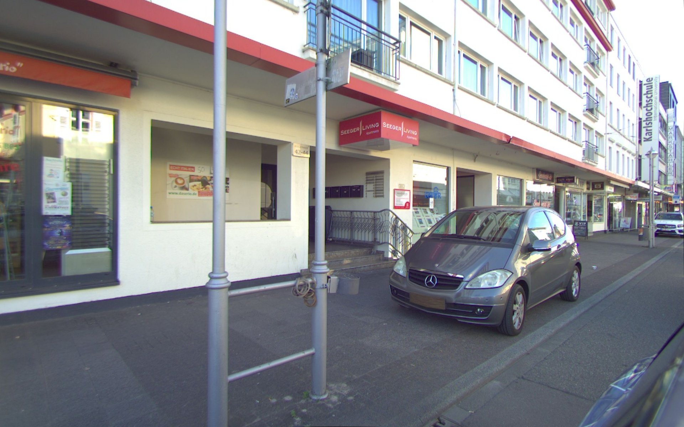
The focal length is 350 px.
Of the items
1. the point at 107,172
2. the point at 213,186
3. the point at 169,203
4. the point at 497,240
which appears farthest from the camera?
the point at 213,186

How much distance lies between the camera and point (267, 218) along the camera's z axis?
6.51 m

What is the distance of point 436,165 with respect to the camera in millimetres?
11431

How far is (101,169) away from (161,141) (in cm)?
239

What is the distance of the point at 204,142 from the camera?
784 centimetres

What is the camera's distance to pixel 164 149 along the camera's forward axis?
23.9 feet

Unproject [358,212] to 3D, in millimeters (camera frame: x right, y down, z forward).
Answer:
(602, 78, 9873)

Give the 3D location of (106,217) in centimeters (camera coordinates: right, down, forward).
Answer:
(-331, 12, 507)

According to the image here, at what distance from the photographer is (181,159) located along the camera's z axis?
24.7 ft

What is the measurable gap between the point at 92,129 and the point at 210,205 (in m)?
3.22

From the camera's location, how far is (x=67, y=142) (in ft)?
15.6

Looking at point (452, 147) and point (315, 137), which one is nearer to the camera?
point (315, 137)

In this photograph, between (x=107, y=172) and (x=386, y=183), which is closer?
(x=107, y=172)

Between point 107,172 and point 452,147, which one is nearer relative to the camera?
point 107,172

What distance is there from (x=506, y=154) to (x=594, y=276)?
18.8 feet

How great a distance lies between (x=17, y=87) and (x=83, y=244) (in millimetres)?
2023

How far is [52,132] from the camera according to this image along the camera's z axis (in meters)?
11.8

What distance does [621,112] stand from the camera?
94.3 feet

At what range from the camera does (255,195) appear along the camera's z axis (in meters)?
8.58

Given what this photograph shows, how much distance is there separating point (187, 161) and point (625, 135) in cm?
3474

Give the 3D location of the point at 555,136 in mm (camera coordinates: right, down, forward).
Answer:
(10780, -3476, 17509)

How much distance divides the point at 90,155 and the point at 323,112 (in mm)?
4013

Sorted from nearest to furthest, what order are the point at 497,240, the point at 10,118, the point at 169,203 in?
1. the point at 497,240
2. the point at 169,203
3. the point at 10,118
